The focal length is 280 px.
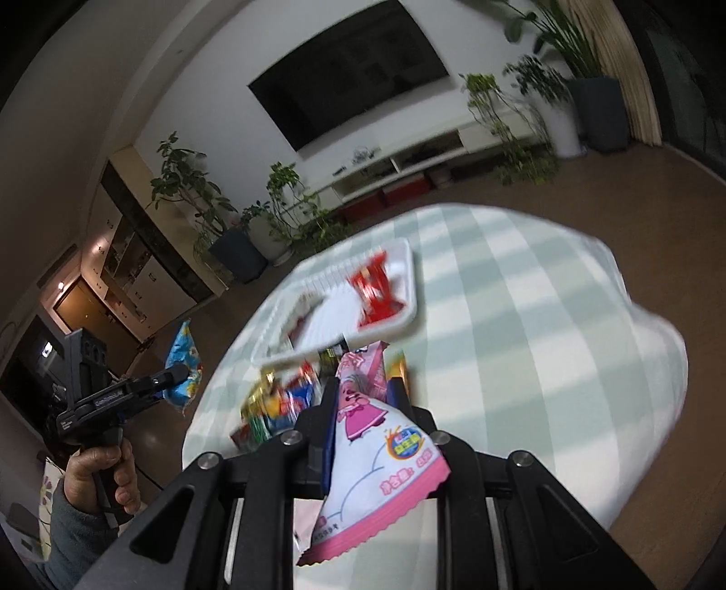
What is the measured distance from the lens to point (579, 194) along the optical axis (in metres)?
1.028

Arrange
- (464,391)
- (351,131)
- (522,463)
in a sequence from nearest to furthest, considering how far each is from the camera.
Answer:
(522,463)
(464,391)
(351,131)

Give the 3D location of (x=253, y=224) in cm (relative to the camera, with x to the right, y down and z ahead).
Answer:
(-95.1, -78.8, 219.9)

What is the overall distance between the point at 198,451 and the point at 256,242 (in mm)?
2266

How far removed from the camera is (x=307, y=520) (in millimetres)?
204

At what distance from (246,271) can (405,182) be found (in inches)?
67.04

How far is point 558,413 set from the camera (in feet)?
0.563

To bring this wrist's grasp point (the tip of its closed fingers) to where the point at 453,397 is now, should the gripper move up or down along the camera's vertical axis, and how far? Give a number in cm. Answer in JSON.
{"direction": "down", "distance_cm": 4.0}

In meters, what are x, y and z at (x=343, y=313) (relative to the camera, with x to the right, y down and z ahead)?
(-0.030, -0.002, 0.440)

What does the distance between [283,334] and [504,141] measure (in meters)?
1.807

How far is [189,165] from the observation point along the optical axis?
7.143 feet

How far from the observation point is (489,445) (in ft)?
0.626

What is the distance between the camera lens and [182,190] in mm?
2155

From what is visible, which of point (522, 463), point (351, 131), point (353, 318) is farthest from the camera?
point (351, 131)

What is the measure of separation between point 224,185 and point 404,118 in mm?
1793

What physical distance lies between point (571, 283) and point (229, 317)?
2.534 m

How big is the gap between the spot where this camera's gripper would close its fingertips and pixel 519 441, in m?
0.146

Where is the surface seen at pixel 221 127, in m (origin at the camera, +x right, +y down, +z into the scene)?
(-1.307, -1.733, 1.889)

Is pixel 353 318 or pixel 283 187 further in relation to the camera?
pixel 283 187

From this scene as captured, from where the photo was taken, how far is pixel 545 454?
15.7 cm

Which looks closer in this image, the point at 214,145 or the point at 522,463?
the point at 522,463

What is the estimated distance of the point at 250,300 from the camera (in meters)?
2.310

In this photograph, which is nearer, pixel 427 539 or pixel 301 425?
pixel 301 425

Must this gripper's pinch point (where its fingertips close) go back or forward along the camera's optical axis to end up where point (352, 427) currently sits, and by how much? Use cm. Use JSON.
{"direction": "back", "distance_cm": 4.8}

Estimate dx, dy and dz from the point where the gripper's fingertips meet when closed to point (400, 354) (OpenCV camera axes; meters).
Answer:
(0.037, 0.003, 0.146)

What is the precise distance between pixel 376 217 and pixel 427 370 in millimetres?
1938

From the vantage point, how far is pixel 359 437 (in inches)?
3.00
